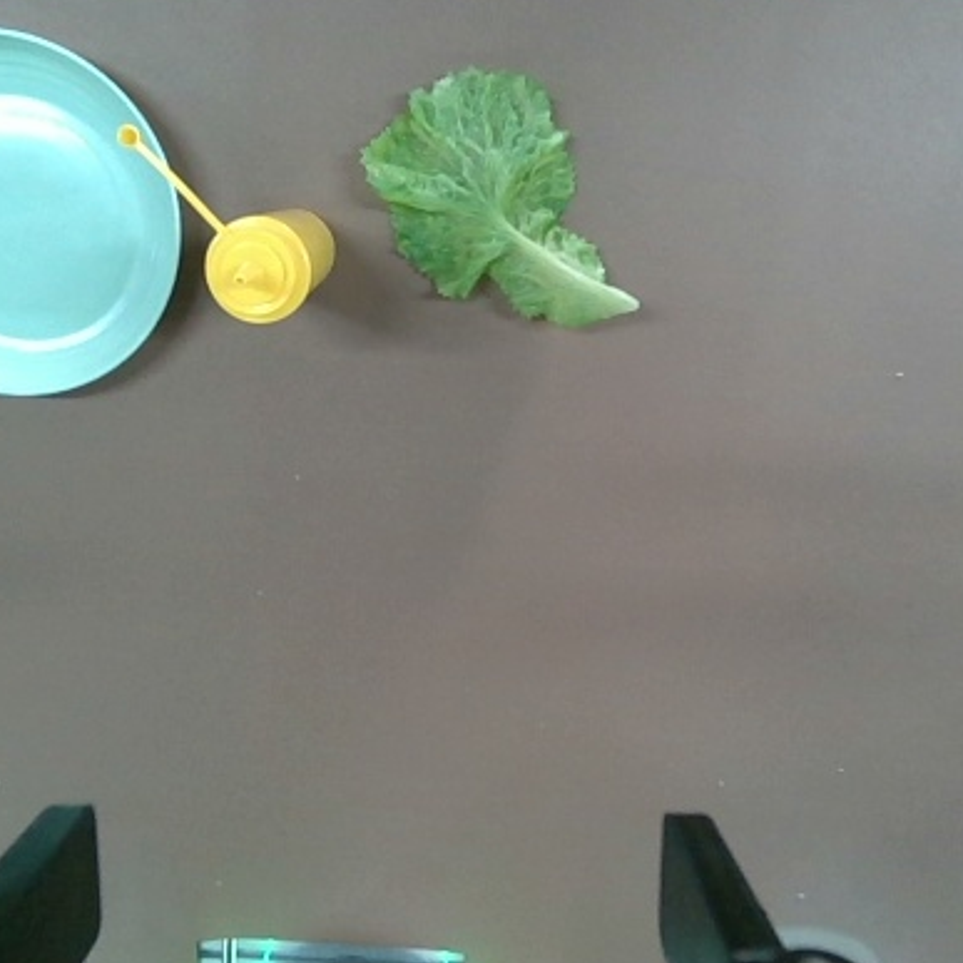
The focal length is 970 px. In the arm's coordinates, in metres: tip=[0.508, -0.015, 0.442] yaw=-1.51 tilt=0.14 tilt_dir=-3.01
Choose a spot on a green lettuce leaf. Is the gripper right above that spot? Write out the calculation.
Green lettuce leaf: at (471, 167)
Going straight down, the gripper lands at: (418, 395)
Gap right in the image: about 0.032 m
Gap up in the image: about 0.132 m
Image right, in the arm's axes = (cos(yaw), sin(yaw)) = (cos(-1.51), sin(-1.51)) = (0.061, -0.998)
Image up, in the arm's axes = (-sin(yaw), cos(yaw)) = (0.998, 0.061)
Move = gap right * image right + gap up * image up = 0.032 * (0.061, -0.998) + 0.132 * (0.998, 0.061) = (0.134, -0.024) m
Target = tip + move = (0.508, -0.015) + (0.134, -0.024) = (0.642, -0.039) m
Distance to move = sqrt(0.134^2 + (-0.024)^2) = 0.136 m
Lined up (within 0.02 m)? 0.136 >= 0.02, so no
